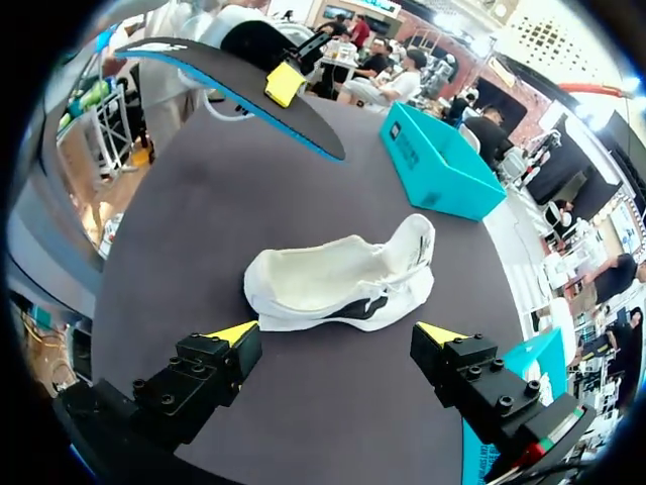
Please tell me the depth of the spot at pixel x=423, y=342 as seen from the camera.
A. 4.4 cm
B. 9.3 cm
B
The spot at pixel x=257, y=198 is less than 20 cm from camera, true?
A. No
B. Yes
A
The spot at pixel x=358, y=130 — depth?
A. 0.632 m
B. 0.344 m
A
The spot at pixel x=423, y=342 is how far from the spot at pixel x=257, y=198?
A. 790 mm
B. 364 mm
B
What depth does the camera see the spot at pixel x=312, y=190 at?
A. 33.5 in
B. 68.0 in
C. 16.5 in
C
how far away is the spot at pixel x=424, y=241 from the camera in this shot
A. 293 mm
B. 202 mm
B
